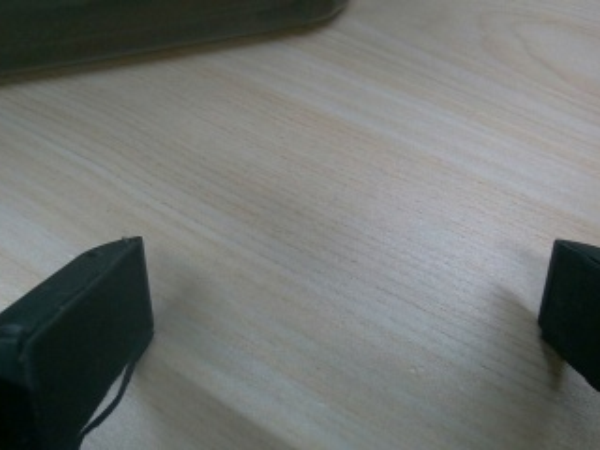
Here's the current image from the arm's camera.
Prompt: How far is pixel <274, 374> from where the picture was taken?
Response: Around 9.3 centimeters.

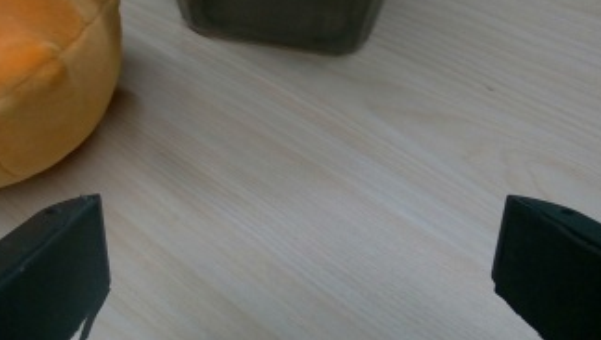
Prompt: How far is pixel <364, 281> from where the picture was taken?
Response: Around 18.2 centimeters.

